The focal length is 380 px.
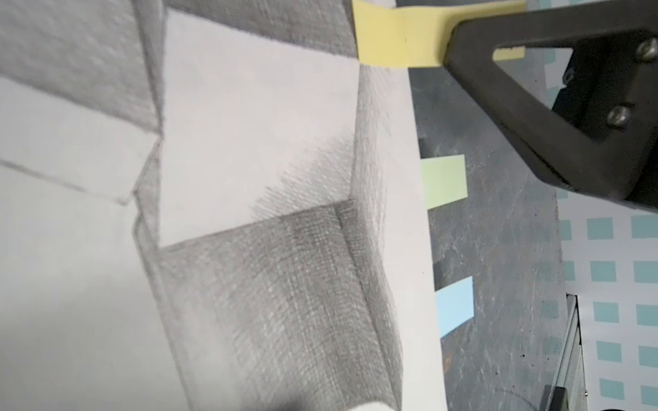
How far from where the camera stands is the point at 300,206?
95 mm

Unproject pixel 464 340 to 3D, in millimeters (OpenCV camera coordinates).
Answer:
(75, 71, 209)

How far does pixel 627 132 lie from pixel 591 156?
0.01 metres

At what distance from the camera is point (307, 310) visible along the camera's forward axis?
0.09 metres

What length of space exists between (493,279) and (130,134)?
0.823 ft

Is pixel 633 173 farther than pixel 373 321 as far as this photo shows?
Yes

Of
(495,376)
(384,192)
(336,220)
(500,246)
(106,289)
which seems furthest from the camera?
(500,246)

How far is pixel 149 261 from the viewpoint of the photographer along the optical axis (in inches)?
2.53

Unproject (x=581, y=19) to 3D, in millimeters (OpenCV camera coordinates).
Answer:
(87, -60, 140)

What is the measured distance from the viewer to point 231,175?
79 millimetres

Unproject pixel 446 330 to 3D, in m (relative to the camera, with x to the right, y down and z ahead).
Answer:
(0.059, 0.060, 0.190)

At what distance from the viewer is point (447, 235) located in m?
0.20

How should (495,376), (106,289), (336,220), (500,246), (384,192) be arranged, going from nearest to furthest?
(106,289)
(336,220)
(384,192)
(495,376)
(500,246)

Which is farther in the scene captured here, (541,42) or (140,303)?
(541,42)

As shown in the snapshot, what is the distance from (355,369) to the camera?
106 millimetres

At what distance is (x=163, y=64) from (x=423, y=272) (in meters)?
0.11

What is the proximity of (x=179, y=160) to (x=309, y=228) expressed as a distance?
0.04 meters

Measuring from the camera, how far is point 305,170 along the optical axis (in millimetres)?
97

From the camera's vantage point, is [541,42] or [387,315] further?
[541,42]

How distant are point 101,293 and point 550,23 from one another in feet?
0.52

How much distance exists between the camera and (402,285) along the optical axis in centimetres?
13.0

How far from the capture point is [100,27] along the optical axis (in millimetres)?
61

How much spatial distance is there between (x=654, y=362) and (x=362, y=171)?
0.65 meters
